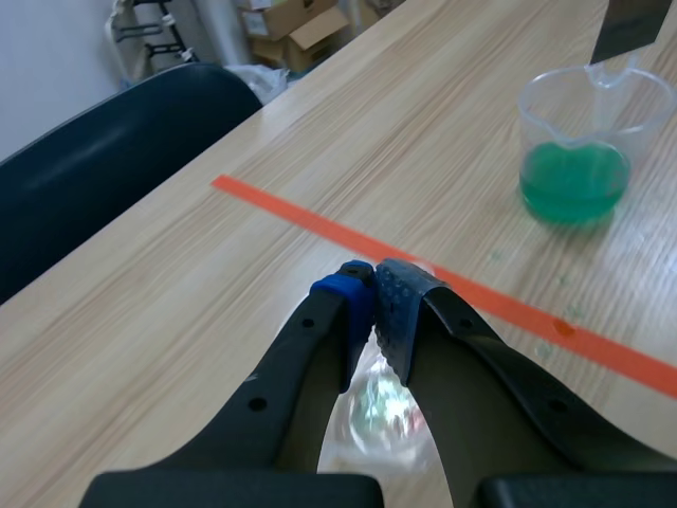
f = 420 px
From this vantage point, how far off is the spot at pixel (567,313)? Seen from the camera, the spot at pixel (567,313) lies at a depth of 27.4cm.
What depth does the camera see the spot at pixel (438,181) at? As far as I can tell, the spot at pixel (438,181) is 38.7cm from the camera.
Is it the spot at pixel (68,170) or the spot at pixel (157,39) that's closer to the camera? The nearer to the camera, of the spot at pixel (68,170) and the spot at pixel (157,39), is the spot at pixel (68,170).
